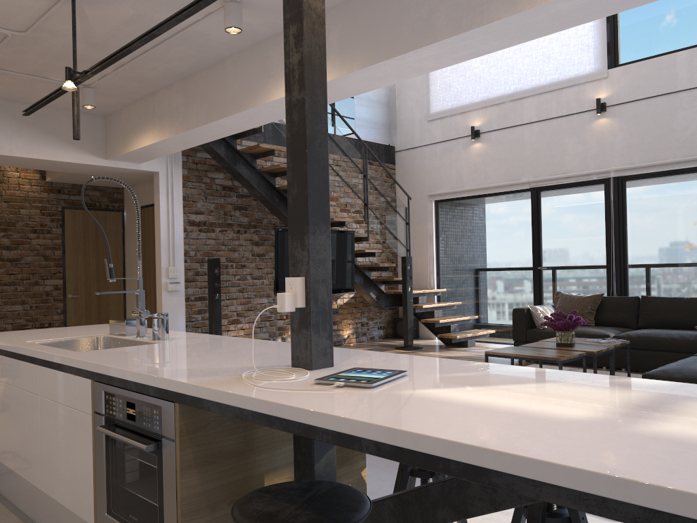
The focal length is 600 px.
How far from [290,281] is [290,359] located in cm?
38

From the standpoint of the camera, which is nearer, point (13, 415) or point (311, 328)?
point (311, 328)

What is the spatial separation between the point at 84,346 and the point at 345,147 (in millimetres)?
4622

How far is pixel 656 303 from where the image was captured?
6235 millimetres

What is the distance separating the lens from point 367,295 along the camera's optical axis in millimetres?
8169

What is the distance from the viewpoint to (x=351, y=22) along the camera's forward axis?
12.0 feet

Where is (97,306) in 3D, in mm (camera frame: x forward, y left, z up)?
(7809, 3245, -465)

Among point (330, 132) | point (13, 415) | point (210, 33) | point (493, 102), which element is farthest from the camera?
point (493, 102)

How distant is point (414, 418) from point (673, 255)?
6410 mm

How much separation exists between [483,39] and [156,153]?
375 cm

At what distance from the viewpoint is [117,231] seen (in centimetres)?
801

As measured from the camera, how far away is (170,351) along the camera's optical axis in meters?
2.49

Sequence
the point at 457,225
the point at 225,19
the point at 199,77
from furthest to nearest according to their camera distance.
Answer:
1. the point at 457,225
2. the point at 199,77
3. the point at 225,19

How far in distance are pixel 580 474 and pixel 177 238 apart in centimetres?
625

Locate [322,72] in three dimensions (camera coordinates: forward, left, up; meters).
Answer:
(1.96, 0.08, 0.64)

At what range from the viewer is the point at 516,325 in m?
6.56

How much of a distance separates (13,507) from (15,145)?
360 cm

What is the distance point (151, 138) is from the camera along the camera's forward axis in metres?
5.46

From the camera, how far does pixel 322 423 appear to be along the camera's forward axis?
1326mm

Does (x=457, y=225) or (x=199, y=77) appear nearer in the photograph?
(x=199, y=77)

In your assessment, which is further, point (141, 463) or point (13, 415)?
point (13, 415)

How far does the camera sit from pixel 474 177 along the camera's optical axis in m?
8.33

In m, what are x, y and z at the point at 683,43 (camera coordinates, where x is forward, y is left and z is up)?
(6.52, -3.62, 2.46)
